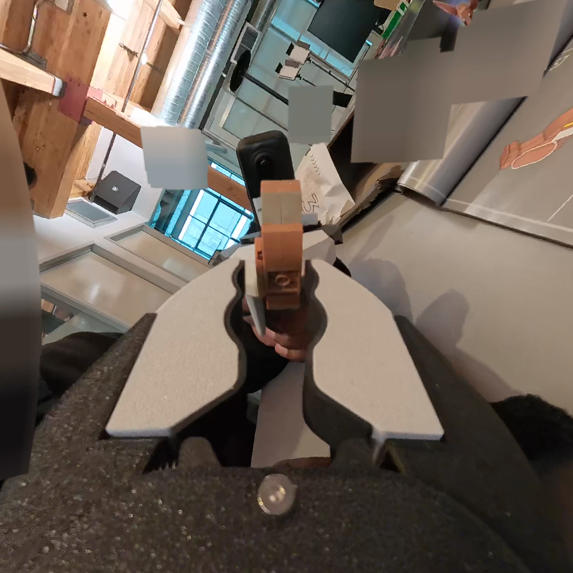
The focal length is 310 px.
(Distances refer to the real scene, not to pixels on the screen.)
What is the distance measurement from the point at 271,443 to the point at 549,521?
0.910 feet

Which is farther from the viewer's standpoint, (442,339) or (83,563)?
(442,339)

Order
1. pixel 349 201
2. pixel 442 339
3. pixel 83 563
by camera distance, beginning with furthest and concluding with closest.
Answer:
1. pixel 349 201
2. pixel 442 339
3. pixel 83 563

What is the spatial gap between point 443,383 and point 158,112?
524.2 centimetres

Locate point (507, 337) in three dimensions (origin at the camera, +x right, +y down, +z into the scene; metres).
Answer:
(0.093, 0.021, 0.134)

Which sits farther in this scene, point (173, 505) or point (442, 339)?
point (442, 339)

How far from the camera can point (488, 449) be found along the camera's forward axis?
0.062m

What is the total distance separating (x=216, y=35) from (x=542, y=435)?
19.244ft

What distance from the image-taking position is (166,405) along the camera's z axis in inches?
2.61

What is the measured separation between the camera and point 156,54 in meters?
4.339

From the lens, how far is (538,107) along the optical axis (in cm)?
18.6

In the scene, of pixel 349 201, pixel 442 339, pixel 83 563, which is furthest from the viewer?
pixel 349 201

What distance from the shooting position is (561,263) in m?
0.130

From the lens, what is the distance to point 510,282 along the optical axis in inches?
5.76

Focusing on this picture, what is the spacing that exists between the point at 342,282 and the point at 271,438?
0.250m

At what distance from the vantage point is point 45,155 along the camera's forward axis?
9.652ft

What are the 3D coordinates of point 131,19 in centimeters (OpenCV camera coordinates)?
(-185.4, -317.7, 353.8)

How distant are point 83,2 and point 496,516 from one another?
3.858 meters

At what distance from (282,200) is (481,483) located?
0.104 metres

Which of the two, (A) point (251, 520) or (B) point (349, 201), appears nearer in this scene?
(A) point (251, 520)

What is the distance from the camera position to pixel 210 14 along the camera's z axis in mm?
3925

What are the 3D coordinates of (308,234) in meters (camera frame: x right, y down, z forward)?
(0.016, -0.039, 0.226)

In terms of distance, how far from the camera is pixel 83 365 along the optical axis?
337mm
